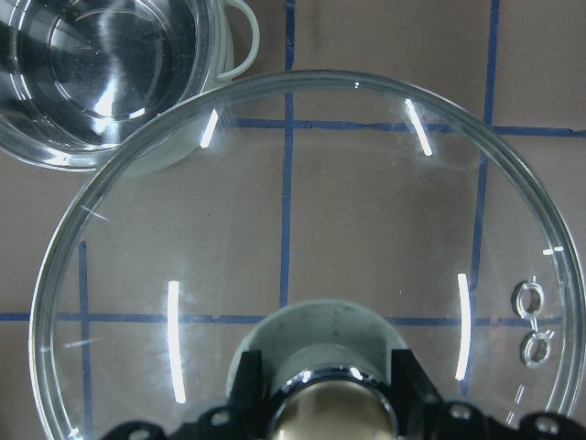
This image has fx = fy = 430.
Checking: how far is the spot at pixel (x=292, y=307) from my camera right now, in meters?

around 0.155 m

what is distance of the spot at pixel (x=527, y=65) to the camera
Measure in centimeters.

around 50.0 cm

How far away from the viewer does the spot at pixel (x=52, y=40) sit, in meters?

around 0.435 m

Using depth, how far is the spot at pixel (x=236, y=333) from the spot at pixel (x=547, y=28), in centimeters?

around 51.7 cm

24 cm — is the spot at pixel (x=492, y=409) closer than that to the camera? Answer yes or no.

no

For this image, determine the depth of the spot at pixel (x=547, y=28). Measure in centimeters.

around 49.6 cm

